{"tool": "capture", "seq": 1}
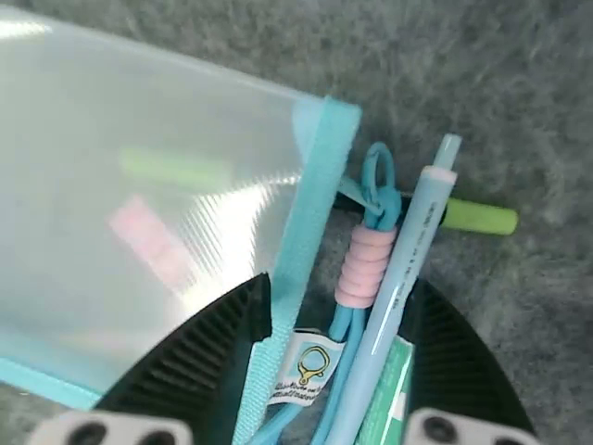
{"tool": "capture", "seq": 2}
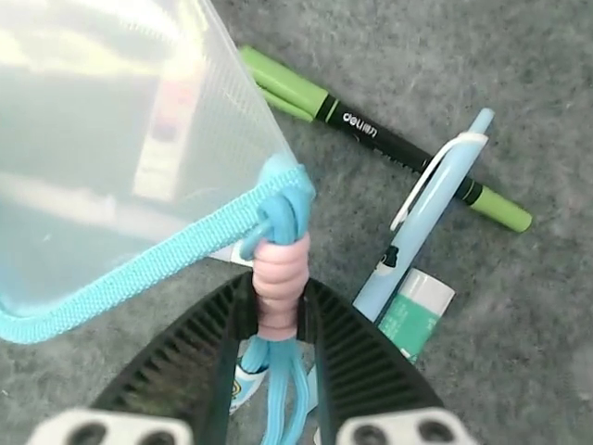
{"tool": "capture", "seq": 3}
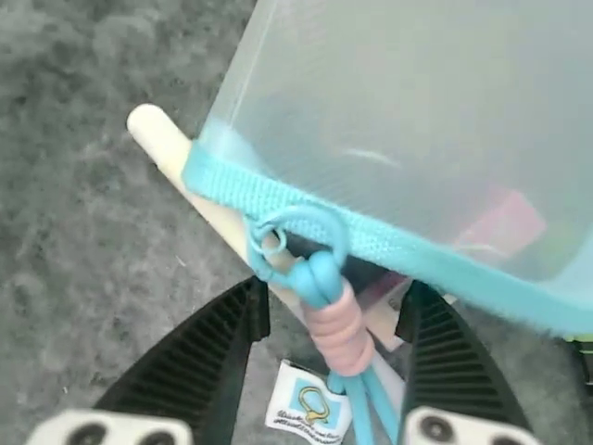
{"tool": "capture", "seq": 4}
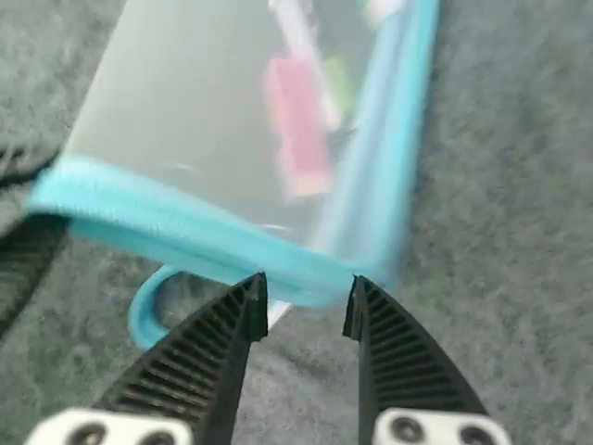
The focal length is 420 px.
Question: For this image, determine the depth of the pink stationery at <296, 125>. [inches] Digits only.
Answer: 9.0

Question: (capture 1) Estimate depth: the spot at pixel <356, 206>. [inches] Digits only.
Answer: 5.9

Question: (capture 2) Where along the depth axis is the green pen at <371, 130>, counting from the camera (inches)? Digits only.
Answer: 6.8

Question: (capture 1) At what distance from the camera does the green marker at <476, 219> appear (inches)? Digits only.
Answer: 5.9

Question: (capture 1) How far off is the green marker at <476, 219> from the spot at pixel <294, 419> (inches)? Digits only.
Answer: 4.4

